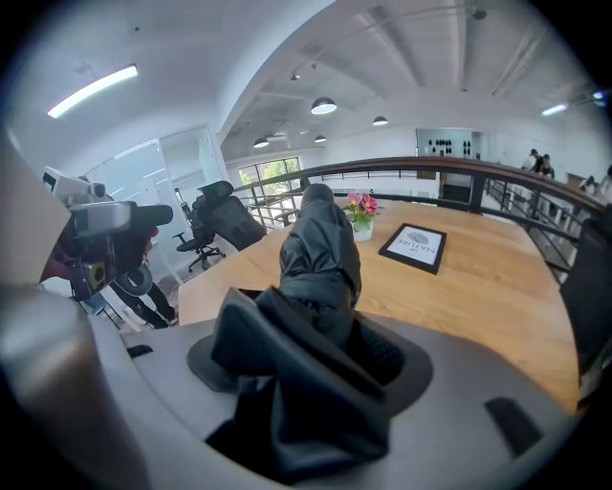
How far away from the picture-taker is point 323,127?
5.271 m

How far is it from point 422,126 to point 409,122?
1.548 ft

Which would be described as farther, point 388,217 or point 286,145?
point 286,145

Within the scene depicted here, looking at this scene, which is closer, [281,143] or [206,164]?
[206,164]

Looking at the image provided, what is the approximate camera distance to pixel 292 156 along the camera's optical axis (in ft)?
17.805

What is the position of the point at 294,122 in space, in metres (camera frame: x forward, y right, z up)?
(4.666, -0.560, 4.626)

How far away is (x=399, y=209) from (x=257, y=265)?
639mm

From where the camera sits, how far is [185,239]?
7.189 ft

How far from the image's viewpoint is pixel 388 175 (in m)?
5.036

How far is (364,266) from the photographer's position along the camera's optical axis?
13.29 inches

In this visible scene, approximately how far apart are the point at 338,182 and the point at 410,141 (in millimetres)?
3473

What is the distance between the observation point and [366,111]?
4.069 metres

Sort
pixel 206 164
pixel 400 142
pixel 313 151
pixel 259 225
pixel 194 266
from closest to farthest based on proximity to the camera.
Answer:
1. pixel 259 225
2. pixel 194 266
3. pixel 206 164
4. pixel 400 142
5. pixel 313 151

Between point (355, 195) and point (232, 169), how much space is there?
533.8 centimetres

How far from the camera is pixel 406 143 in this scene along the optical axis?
4.143 meters

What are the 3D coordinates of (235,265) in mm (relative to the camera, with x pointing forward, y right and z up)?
(453, -245, -82)

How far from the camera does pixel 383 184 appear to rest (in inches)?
208.26

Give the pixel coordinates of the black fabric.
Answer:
(320, 259)
